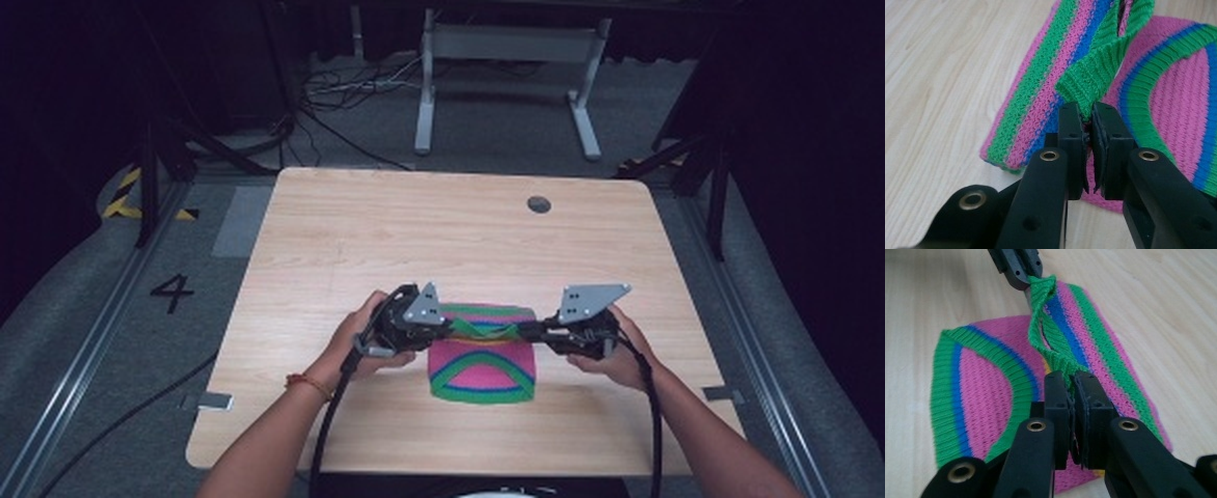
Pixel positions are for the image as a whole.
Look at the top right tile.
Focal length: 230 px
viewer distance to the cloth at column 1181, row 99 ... 0.158 m
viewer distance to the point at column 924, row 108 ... 0.215 m
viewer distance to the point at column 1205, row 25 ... 0.179 m
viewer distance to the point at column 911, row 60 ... 0.250 m
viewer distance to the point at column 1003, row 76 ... 0.210 m
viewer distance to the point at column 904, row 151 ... 0.199 m
